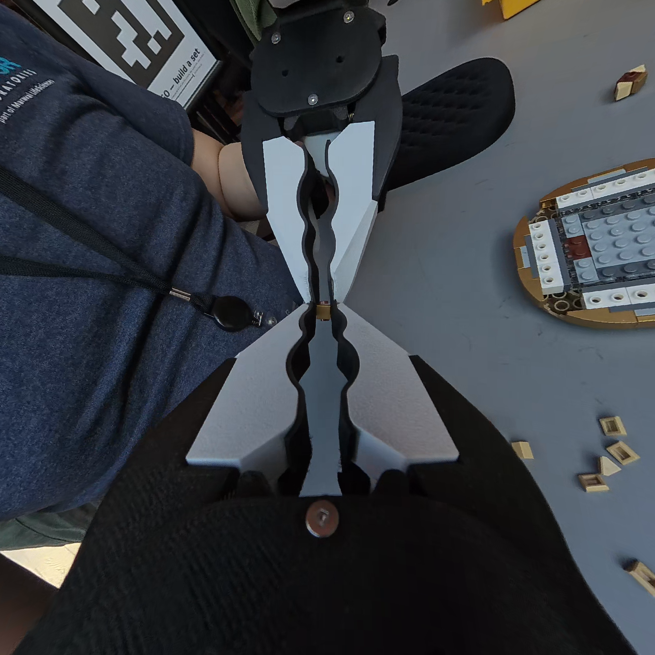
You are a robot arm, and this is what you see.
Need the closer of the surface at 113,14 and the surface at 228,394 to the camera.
The surface at 228,394.
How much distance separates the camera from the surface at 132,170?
Approx. 23.2cm.
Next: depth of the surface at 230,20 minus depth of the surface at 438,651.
Approx. 81.4cm.
